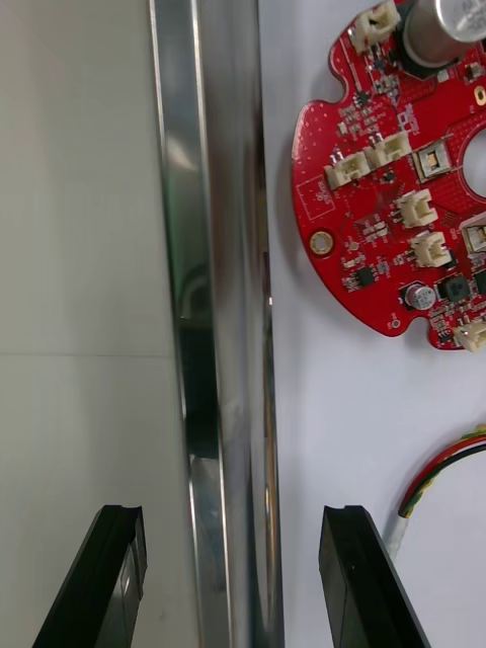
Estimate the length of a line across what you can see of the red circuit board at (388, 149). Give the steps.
Physical size ≈ 7.3 cm
Edge pixels: (388, 38), (388, 335)
Size in the image = 335 - 38 = 297 px
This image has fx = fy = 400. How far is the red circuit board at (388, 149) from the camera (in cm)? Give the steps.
Depth = focal length × physical size / size in the image = 400 × 7.3 / 297 = 9.8 cm
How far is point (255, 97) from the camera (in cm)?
10.6
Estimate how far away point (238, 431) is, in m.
0.116
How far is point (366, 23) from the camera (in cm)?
8.8
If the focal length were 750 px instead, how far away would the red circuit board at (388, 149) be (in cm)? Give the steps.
Depth = focal length × physical size / size in the image = 750 × 7.3 / 297 = 18.4 cm
